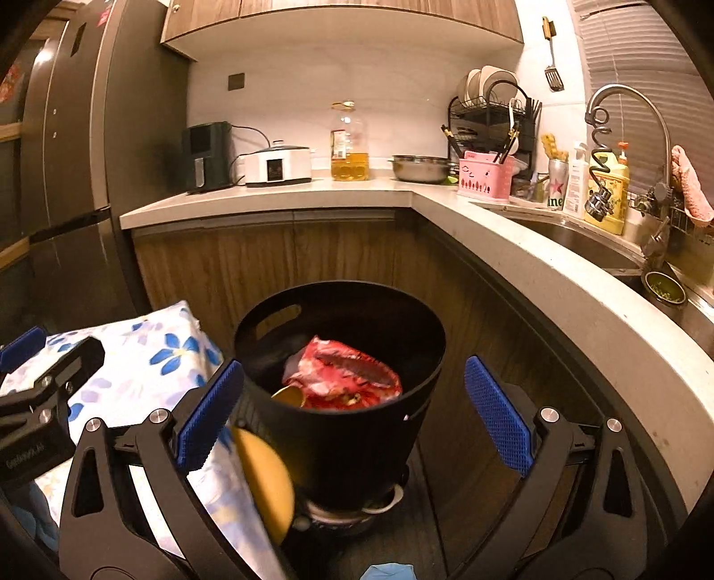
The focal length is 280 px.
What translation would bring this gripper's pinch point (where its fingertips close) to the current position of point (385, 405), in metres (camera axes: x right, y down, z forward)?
(0.022, 0.054, 0.057)

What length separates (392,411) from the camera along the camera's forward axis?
19.4cm

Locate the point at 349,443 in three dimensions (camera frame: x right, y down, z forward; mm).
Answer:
(-4, 136, 203)

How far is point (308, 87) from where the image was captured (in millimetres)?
1015

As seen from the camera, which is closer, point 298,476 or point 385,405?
point 385,405

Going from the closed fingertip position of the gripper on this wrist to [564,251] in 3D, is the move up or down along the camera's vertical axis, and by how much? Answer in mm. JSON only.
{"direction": "up", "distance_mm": 78}

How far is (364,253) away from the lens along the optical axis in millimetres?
808

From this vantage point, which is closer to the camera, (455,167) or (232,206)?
(232,206)

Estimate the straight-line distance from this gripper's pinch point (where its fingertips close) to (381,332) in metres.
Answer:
0.257

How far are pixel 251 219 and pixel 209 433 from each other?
0.749 meters

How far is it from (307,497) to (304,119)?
1342 millimetres

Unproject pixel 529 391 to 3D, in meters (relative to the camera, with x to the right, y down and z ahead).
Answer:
(0.220, 0.135, 0.269)

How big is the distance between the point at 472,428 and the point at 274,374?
0.362 m

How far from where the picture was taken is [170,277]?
2.603 ft

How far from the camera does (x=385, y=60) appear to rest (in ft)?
3.172

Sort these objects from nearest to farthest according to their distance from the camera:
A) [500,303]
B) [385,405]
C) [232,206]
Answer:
[385,405], [500,303], [232,206]

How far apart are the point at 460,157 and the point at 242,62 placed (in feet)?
3.728

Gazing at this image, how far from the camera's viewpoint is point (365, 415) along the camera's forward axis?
0.183 meters

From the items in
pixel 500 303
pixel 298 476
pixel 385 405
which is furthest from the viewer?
pixel 500 303

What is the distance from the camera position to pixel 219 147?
0.935 m

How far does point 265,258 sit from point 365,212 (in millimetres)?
327

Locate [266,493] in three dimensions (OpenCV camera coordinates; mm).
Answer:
(-126, 302, 289)

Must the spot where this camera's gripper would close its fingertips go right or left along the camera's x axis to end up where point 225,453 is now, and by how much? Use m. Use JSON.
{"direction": "left", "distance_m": 0.140}

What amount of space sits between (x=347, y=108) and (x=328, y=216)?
525 millimetres

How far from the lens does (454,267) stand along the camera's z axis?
52.3 cm

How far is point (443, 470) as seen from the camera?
1.726 feet

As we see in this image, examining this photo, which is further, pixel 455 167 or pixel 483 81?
pixel 455 167
